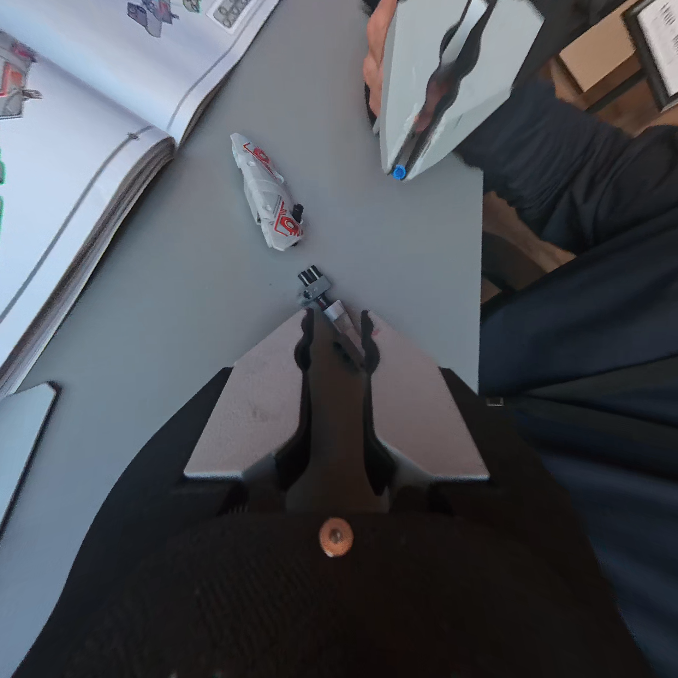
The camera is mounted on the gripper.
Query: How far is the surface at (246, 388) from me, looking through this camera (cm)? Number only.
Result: 9
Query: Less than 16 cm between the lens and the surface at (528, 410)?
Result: no
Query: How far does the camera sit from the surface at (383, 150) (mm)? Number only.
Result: 127
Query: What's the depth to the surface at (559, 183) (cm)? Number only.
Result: 31
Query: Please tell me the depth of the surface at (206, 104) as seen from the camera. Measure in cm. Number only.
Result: 16
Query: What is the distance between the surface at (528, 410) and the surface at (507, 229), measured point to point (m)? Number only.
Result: 1.98
